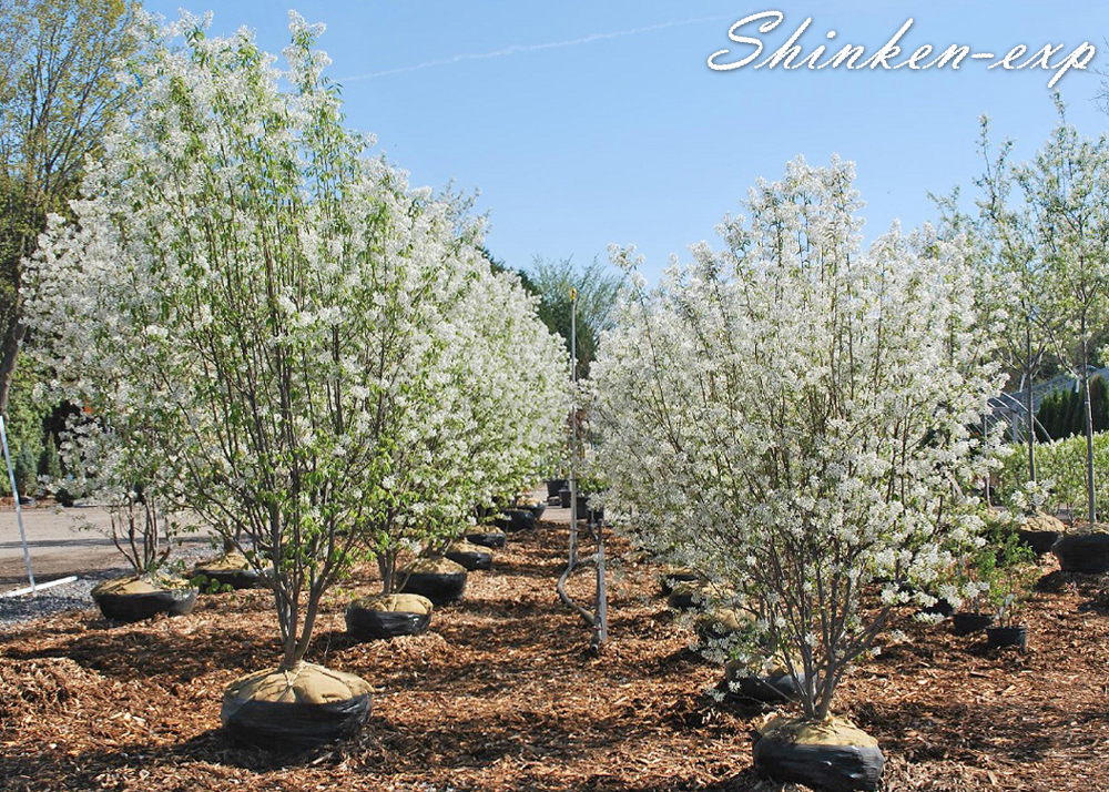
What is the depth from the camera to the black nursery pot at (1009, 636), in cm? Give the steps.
Opposite edges: (986, 636), (1027, 638)
True span across the view ≈ 31.2 cm
Span in pixels = √((1027 − 986)² + (638 − 636)²) = 41 px
Focal length ≈ 950 px
Depth = focal length × true span ÷ span in pixels = 950 × 31.2 ÷ 41 = 722.9 cm
